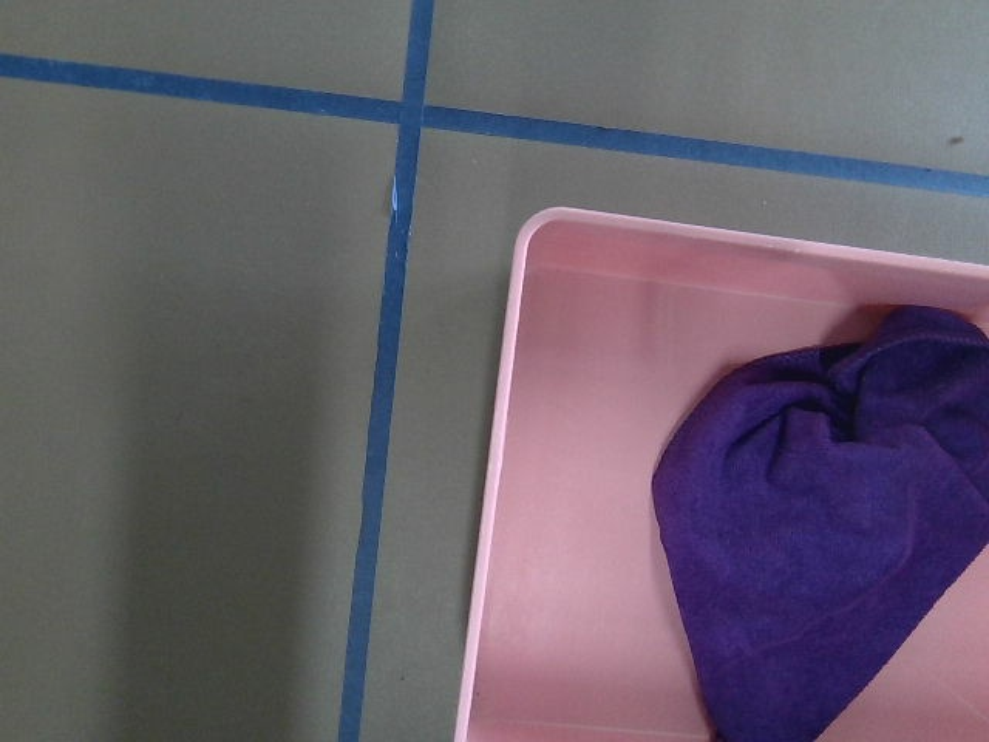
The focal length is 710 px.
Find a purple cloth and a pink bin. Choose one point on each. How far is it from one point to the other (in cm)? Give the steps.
Purple cloth: at (822, 486), depth ≈ 31.9 cm
Pink bin: at (634, 309), depth ≈ 34.1 cm
Difference across the image ≈ 11.4 cm
Depth difference = 34.1 - 31.9 = 2.2 cm
Total distance = sqrt(difference across the image^2 + depth difference^2) = sqrt(11.4^2 + 2.2^2) = 11.6 cm
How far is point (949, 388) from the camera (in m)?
0.33
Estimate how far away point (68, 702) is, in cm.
34.1
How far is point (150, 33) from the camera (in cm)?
32.1
